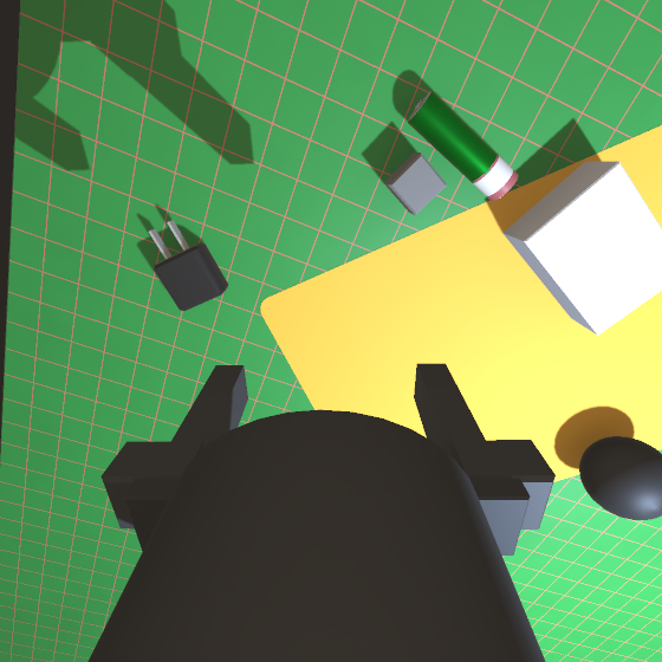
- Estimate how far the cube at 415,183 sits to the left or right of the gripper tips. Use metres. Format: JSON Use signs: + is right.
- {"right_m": 0.043}
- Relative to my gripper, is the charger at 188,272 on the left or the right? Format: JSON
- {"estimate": "left"}
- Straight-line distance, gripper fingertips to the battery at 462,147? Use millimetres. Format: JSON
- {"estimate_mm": 143}
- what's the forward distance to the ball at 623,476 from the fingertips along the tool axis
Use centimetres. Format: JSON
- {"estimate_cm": 6.9}
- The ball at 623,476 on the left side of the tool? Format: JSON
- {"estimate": false}
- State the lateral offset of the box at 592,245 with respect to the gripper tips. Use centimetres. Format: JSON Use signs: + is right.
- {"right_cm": 14.1}
